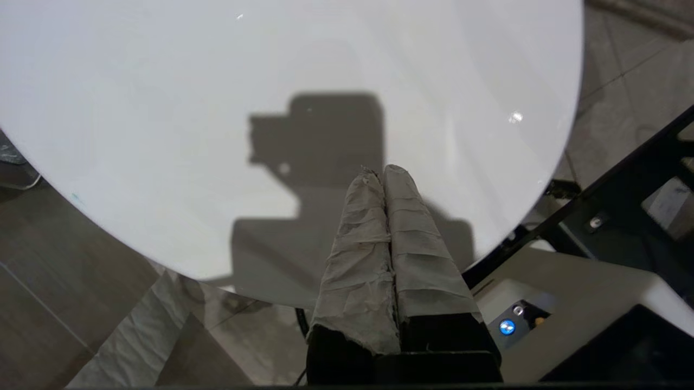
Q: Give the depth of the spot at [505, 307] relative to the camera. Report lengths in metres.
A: 0.439 metres
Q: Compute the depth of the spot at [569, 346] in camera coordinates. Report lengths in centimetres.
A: 21.1 centimetres
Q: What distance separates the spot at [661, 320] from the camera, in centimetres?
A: 19.0 centimetres
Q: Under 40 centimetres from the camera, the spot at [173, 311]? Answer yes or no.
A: no
